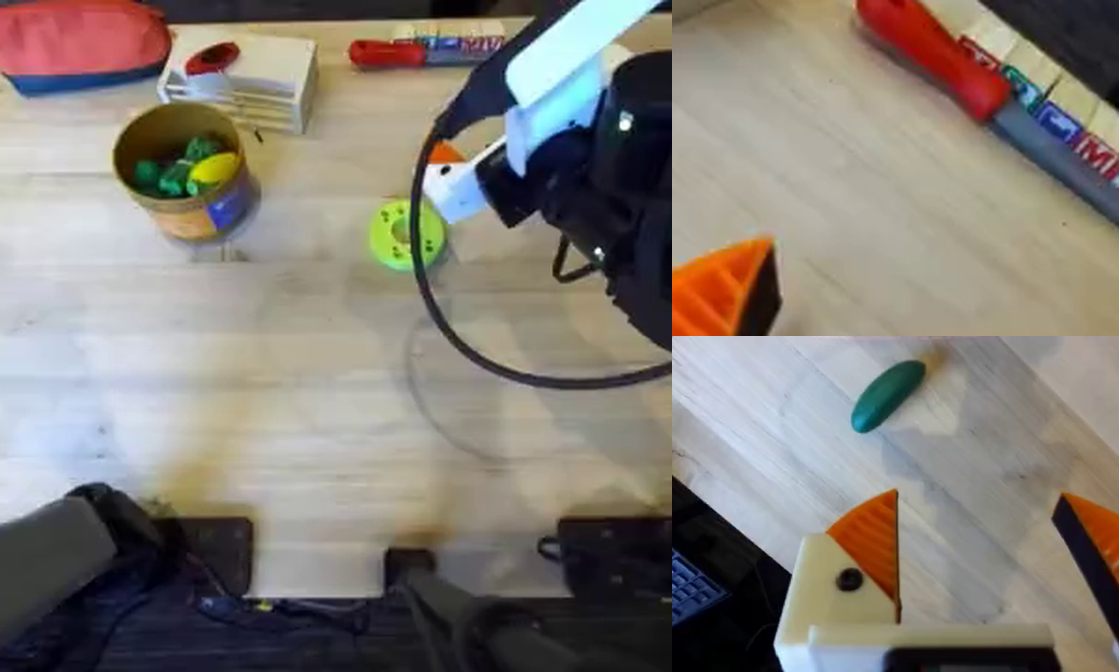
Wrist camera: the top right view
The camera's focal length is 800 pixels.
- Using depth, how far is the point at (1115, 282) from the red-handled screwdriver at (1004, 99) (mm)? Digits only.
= 125
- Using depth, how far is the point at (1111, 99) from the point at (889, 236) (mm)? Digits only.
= 1290
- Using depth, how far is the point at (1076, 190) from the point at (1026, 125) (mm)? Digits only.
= 50
